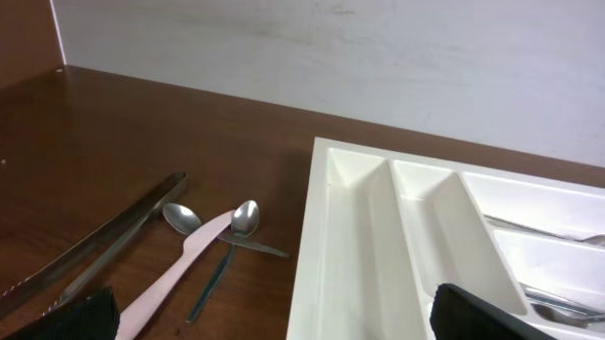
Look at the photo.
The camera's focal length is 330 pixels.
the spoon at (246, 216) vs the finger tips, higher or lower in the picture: higher
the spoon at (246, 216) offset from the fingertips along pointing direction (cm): 21.2
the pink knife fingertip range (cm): 19.8
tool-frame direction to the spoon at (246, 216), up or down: down
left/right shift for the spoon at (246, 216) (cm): 3.1 to the left
